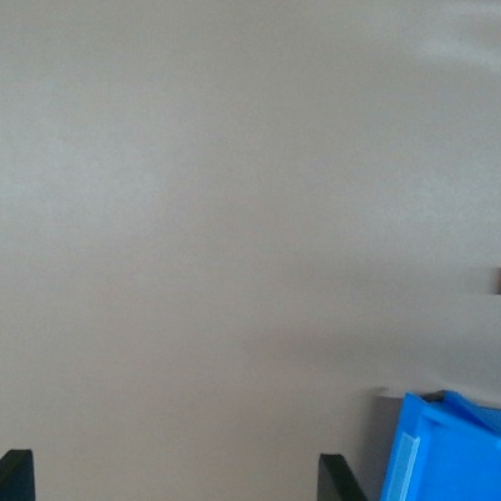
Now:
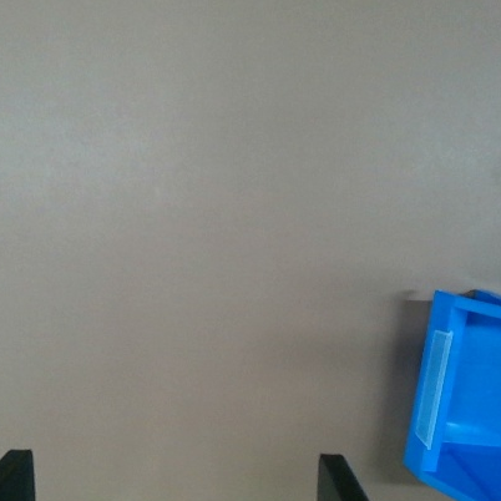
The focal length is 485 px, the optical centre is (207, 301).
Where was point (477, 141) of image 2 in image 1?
[453, 250]
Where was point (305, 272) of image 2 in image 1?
[281, 363]
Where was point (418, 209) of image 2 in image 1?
[393, 311]
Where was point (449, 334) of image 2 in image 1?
[416, 440]
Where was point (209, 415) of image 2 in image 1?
[179, 496]
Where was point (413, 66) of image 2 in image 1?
[395, 175]
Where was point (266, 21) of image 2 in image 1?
[256, 122]
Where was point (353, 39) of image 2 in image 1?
[339, 145]
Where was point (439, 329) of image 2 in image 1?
[407, 433]
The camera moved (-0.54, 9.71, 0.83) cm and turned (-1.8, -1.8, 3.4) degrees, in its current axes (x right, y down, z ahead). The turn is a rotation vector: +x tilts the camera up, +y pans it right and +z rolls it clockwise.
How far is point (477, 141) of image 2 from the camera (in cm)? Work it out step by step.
Same point in image 1: (453, 250)
Lens distortion: small
With the camera's turn undone = (453, 250) rotated by (1.8, 1.8, -3.4) degrees = (470, 218)
Disparity in y = 218 - 141 = 77 px
Pixels from centre = 218 - 301 = -83 px
Depth = (focal length * move down - pixels from centre * move ahead) / disparity = (485 * 9.71 - (-83) * 0.83) / 77 = (4709.35 - (-68.89)) / 77 = 4778.24 / 77 = 62.1 cm
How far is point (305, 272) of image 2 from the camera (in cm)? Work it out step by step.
Same point in image 1: (281, 363)
Lens distortion: small
With the camera's turn undone = (281, 363) rotated by (1.8, 1.8, -3.4) degrees = (299, 343)
Disparity in y = 343 - 272 = 71 px
Pixels from centre = 343 - 301 = 42 px
Depth = (focal length * move down - pixels from centre * move ahead) / disparity = (485 * 9.71 - 42 * 0.83) / 71 = (4709.35 - 34.86) / 71 = 4674.49 / 71 = 65.8 cm
